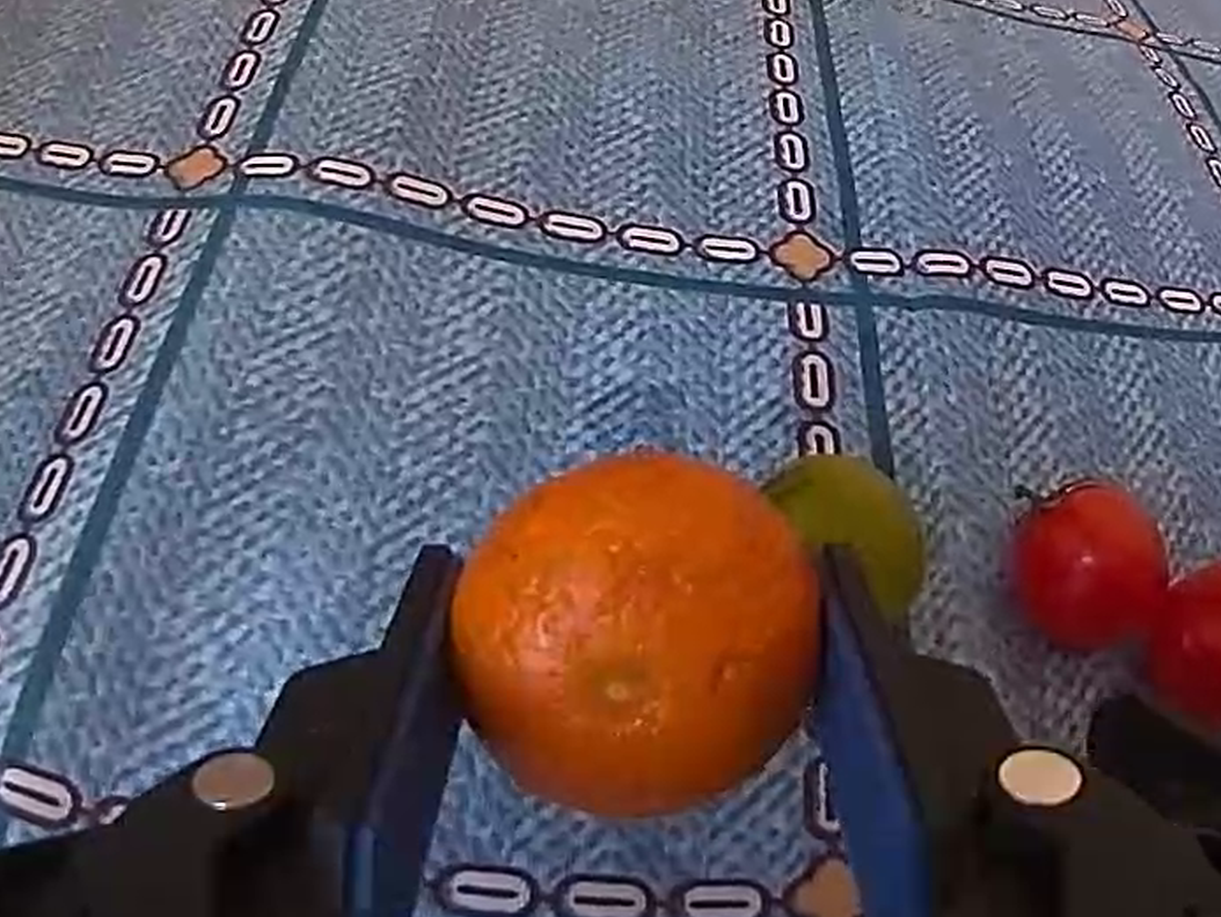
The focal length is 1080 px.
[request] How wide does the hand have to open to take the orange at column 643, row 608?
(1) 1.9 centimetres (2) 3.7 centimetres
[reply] 2
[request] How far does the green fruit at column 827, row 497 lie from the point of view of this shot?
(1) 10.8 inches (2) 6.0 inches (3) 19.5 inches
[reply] 2
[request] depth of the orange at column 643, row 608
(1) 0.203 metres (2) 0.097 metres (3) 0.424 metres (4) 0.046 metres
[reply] 2
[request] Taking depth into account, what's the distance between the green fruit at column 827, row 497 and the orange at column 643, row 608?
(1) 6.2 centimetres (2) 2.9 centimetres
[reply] 1
